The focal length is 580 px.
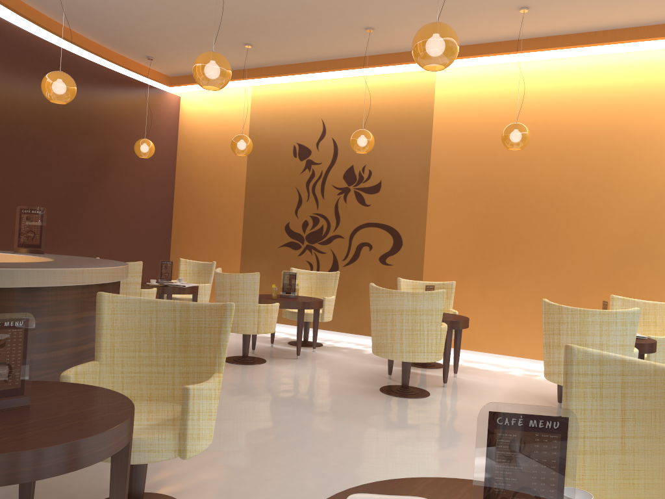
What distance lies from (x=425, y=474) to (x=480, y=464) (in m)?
2.44

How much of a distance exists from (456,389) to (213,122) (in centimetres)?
623

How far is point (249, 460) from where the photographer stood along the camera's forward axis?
11.4 ft

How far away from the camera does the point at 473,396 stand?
18.0 ft

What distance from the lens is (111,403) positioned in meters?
2.16

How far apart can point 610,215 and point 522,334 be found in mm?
1791

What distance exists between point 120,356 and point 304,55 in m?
6.12

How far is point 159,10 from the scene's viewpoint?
22.4 feet

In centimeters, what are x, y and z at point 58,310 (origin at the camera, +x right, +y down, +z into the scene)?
(-159, 36, 334)

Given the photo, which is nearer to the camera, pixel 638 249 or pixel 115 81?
pixel 638 249

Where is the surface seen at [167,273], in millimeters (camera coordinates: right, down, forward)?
(-2289, 337, 7976)

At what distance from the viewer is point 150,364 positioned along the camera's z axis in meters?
3.01

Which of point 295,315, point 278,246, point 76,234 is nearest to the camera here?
point 295,315

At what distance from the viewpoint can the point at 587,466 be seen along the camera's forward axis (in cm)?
206

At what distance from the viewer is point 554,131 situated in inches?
283

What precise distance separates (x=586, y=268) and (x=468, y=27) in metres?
3.19

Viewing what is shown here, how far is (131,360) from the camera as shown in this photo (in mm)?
2982

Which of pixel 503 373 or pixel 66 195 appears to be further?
pixel 66 195

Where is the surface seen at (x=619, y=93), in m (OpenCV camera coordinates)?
(3.41, -1.86, 6.86)

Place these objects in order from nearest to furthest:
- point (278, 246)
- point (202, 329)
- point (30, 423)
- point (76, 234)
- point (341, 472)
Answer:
1. point (30, 423)
2. point (202, 329)
3. point (341, 472)
4. point (76, 234)
5. point (278, 246)

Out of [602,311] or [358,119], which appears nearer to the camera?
[602,311]

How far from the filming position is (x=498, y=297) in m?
7.44

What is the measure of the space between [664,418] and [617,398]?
15 centimetres
